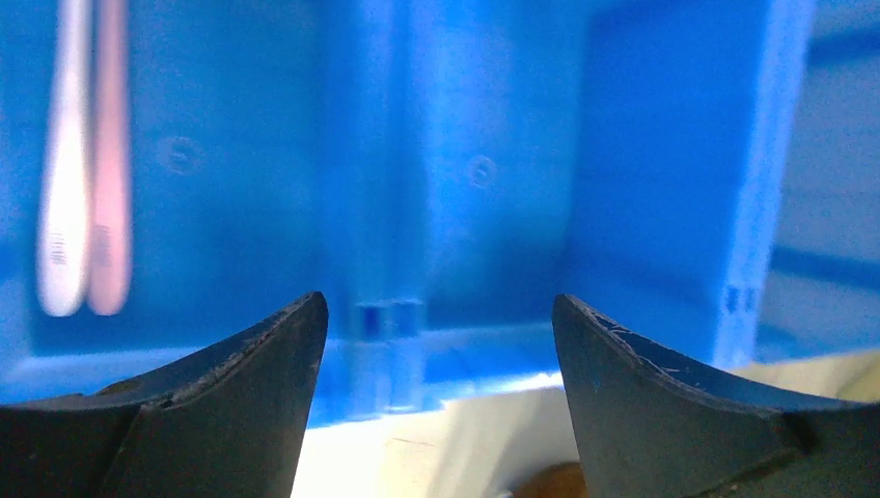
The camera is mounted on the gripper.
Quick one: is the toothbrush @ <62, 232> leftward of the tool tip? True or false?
true
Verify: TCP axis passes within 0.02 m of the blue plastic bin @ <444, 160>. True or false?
false
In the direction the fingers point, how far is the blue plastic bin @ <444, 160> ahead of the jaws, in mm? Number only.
121
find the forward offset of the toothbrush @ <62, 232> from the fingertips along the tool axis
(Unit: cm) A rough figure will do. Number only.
5
